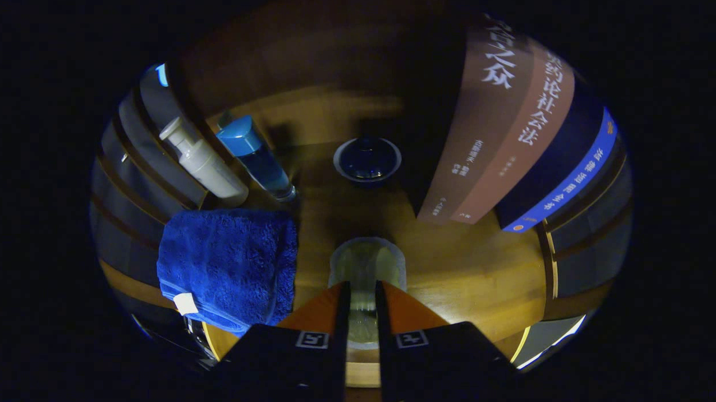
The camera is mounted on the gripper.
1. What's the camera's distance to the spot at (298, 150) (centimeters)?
29 centimeters
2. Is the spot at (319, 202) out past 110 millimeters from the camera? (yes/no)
yes
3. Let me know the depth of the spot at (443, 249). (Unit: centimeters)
18 centimeters
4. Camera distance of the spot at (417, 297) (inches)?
6 inches
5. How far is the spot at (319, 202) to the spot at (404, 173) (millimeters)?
118 millimeters
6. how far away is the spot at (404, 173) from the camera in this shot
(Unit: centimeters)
24 centimeters
